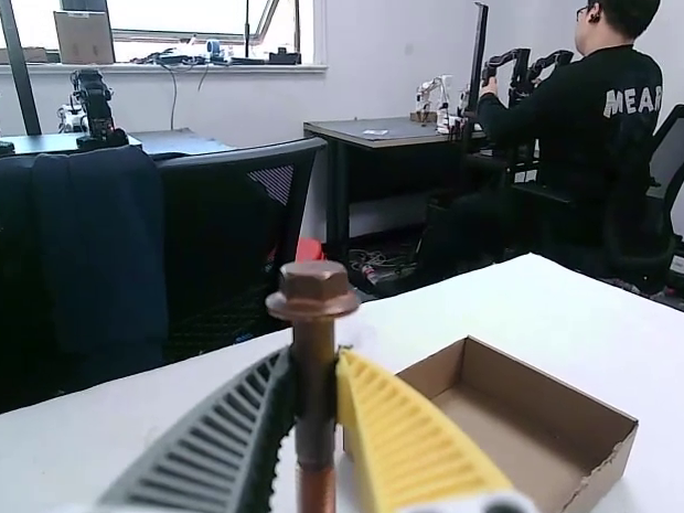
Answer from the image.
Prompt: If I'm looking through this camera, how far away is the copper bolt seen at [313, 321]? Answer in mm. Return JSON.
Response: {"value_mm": 120}

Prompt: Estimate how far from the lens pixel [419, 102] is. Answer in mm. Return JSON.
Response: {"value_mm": 2537}

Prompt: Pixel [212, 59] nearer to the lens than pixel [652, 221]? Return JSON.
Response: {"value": false}

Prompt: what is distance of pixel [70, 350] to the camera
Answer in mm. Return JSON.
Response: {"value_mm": 491}

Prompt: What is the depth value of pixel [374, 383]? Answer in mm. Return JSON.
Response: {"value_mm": 114}

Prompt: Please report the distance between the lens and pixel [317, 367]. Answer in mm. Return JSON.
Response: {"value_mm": 122}

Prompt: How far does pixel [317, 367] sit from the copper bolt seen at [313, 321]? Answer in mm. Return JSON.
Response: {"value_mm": 12}

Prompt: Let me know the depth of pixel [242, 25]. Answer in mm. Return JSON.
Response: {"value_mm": 2338}

